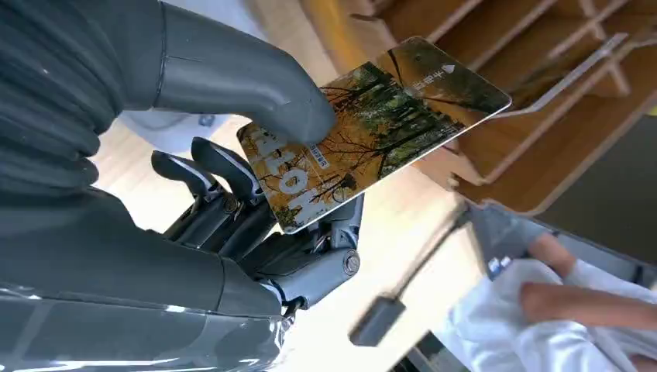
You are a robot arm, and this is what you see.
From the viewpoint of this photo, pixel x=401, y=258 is 405 millimetres away.
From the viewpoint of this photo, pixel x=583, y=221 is 261 millimetres away.
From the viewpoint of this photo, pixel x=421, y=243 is 414 millimetres away.
